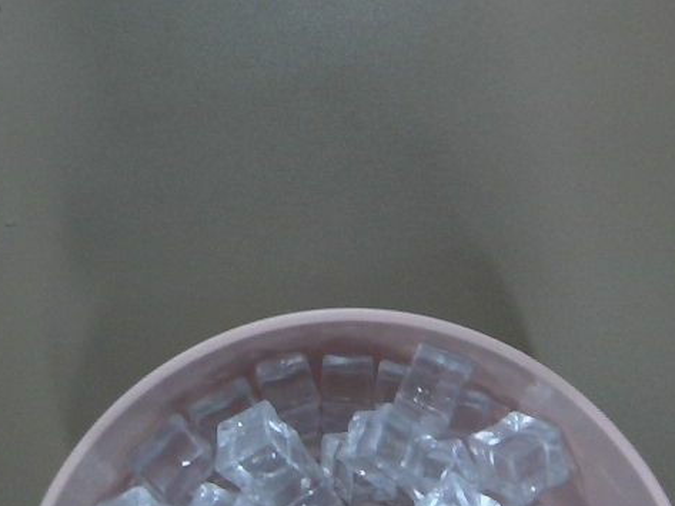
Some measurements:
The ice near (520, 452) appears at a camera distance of 22.8 cm.
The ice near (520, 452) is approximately 3.0 cm in width.
